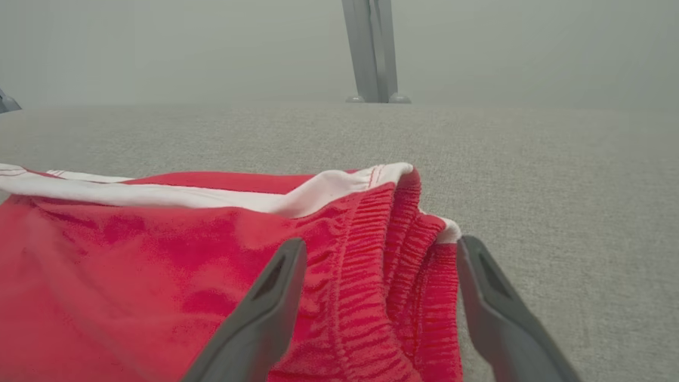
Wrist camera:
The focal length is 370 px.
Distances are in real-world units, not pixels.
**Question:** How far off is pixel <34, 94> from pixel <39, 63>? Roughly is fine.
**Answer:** 13 cm

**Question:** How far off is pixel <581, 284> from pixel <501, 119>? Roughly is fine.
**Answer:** 17 cm

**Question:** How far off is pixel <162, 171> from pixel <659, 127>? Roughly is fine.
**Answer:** 36 cm

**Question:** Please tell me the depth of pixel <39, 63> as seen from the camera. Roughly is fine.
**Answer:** 90 cm

